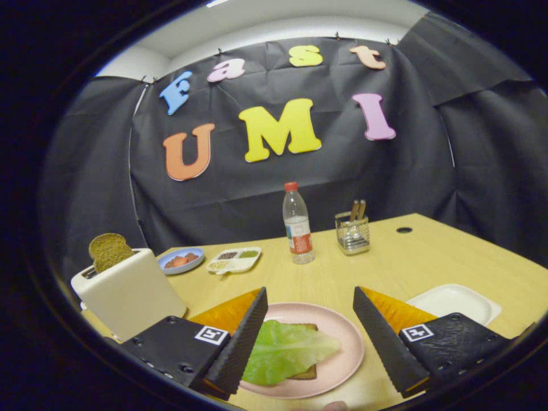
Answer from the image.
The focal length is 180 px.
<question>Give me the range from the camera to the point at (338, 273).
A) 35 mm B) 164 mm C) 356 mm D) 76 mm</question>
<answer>C) 356 mm</answer>
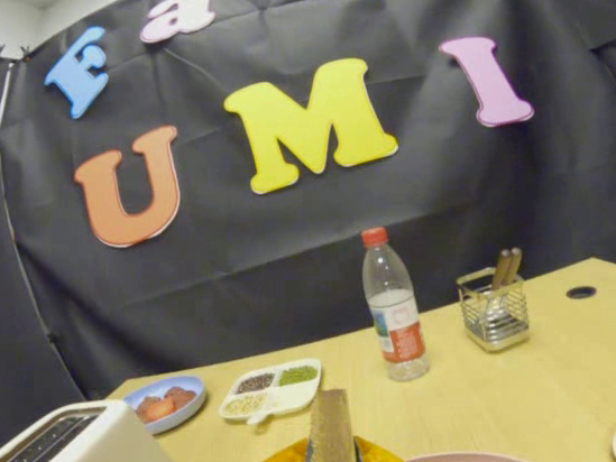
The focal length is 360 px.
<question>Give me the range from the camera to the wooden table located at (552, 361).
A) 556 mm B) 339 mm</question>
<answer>B) 339 mm</answer>
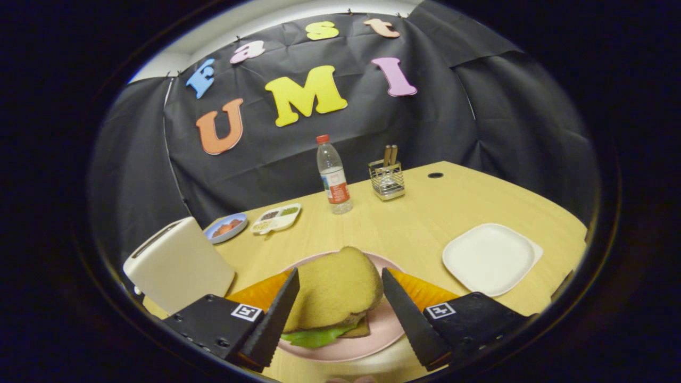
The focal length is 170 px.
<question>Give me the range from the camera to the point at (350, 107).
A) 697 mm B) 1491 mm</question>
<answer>A) 697 mm</answer>
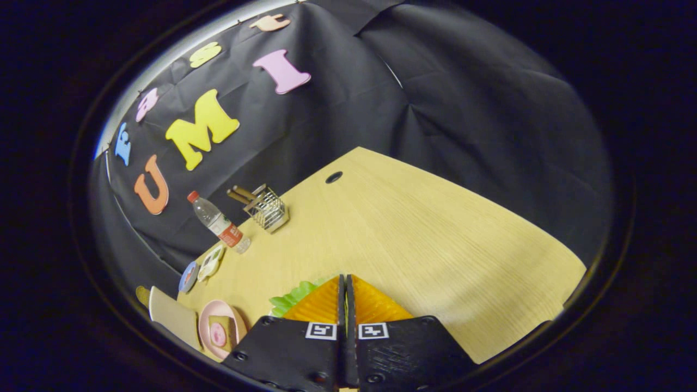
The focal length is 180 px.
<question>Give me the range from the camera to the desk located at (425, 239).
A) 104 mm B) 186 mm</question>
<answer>B) 186 mm</answer>
